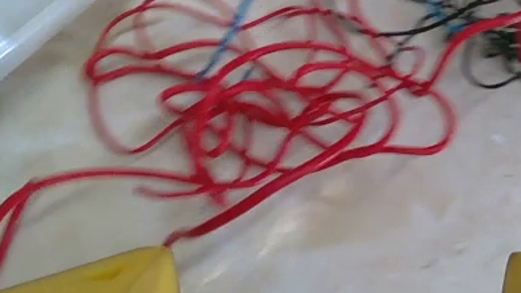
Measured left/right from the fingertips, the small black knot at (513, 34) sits 8 centimetres right.
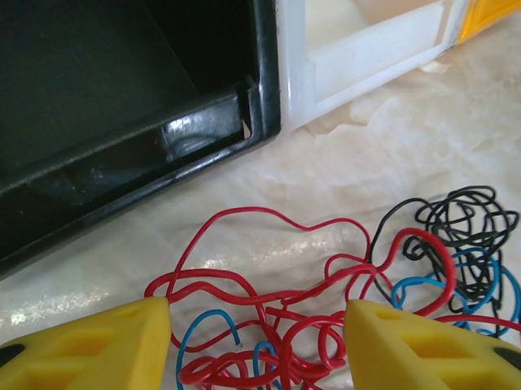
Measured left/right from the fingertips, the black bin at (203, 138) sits 2 centimetres left.
